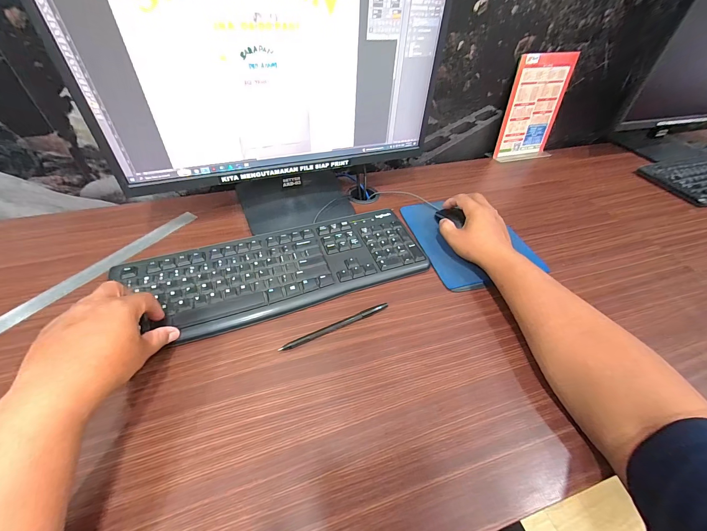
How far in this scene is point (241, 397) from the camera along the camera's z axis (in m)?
0.326

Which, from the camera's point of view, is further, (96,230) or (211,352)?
(96,230)

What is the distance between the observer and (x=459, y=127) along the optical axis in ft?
2.282

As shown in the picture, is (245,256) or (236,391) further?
(245,256)

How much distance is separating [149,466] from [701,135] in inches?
56.24

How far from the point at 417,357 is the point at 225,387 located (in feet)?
0.729

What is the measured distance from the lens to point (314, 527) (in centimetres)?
25.6

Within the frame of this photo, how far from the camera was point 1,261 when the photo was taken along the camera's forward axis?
0.466 metres

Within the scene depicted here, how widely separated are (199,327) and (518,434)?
1.236ft

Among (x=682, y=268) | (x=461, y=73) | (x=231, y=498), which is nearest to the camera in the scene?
(x=231, y=498)

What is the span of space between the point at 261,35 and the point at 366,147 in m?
0.225

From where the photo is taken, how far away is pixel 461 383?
34.7cm

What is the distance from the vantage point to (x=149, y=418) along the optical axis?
0.308m

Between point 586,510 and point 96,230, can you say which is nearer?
point 96,230

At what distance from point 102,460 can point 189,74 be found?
0.434m

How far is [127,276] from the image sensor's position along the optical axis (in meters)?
0.411

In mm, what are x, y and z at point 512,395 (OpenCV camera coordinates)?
(179, 146, 340)

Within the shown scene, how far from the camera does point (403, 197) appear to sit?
0.597m

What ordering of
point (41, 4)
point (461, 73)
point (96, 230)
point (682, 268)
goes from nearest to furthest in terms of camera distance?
point (41, 4), point (682, 268), point (96, 230), point (461, 73)

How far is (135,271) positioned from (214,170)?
183 mm

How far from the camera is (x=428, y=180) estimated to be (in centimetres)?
66.4

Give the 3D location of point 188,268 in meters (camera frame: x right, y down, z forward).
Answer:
(-0.231, 0.005, 0.423)

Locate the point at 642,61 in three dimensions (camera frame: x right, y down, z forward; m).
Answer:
(0.673, -0.475, 0.705)
